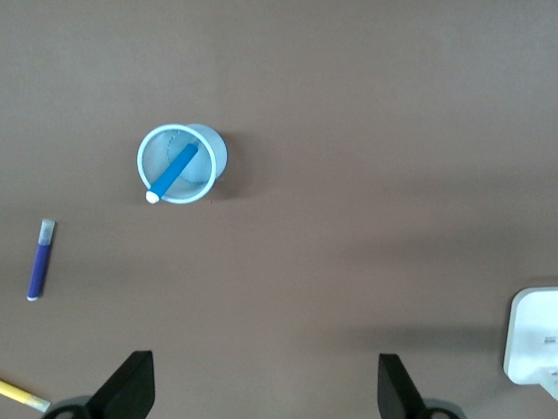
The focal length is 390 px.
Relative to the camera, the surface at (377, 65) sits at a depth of 50.2 centimetres.
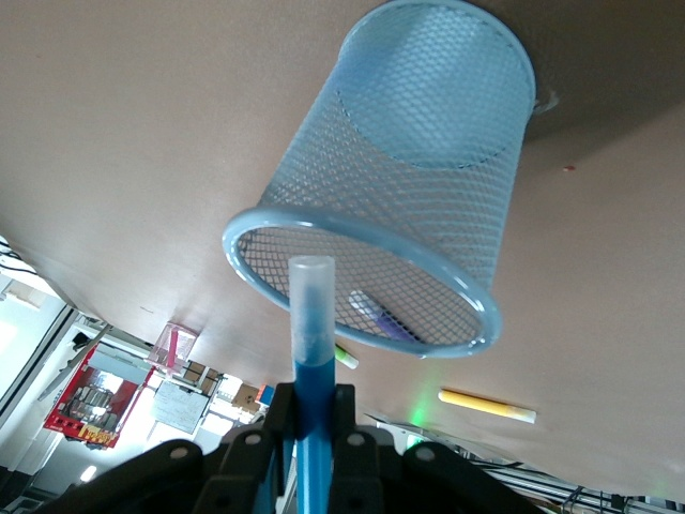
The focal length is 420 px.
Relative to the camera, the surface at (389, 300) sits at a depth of 17.6 centimetres.
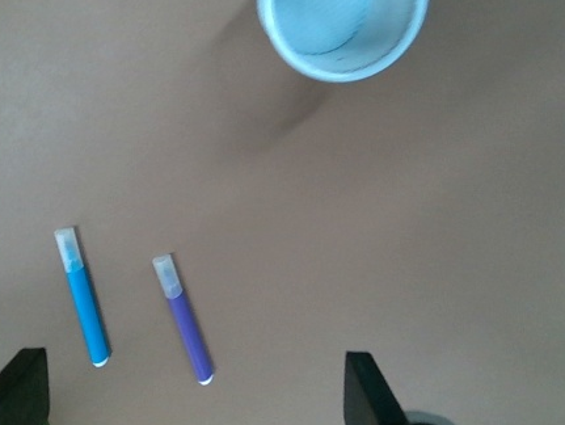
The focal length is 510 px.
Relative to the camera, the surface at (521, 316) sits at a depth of 49.3 centimetres.
